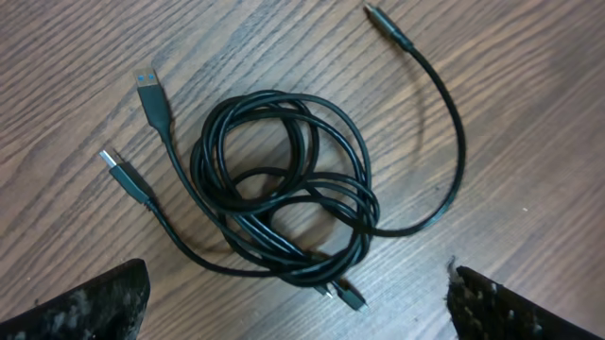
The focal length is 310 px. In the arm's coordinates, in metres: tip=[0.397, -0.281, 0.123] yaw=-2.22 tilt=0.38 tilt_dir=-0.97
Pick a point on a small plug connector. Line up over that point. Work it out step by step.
Small plug connector: pixel (123, 171)
Going straight down, the gripper lands at: (281, 205)
Error right in the image ≈ -0.100 m
Error up in the image ≈ 0.021 m
Image right, in the arm's axes = (cos(yaw), sin(yaw)) = (cos(-2.22), sin(-2.22)) = (-0.605, -0.797)
Image up, in the arm's axes = (-sin(yaw), cos(yaw)) = (0.797, -0.605)
Move = error right · image right + error up · image up = -0.100 · (-0.605, -0.797) + 0.021 · (0.797, -0.605) = (0.077, 0.067) m
Target = tip + move = (0.397, -0.281) + (0.077, 0.067) = (0.474, -0.214) m
Length of the move = √(0.077² + 0.067²) = 0.102 m
Lined up to begin with (within 0.02 m)? 0.102 ≥ 0.02, so no
